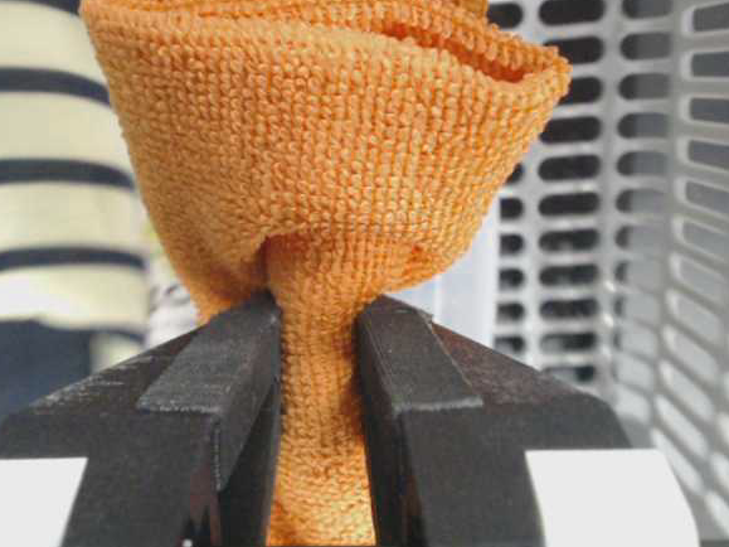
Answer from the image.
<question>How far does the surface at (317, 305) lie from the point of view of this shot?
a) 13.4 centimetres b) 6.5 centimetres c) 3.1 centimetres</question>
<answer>a</answer>
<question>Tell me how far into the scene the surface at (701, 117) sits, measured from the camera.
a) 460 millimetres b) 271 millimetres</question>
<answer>b</answer>
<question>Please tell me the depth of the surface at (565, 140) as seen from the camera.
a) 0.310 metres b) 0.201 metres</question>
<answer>a</answer>
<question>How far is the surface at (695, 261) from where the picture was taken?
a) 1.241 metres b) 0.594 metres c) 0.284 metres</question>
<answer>c</answer>
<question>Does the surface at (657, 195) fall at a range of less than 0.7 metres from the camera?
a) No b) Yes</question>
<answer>b</answer>
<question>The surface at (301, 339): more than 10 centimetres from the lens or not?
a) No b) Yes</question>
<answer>b</answer>
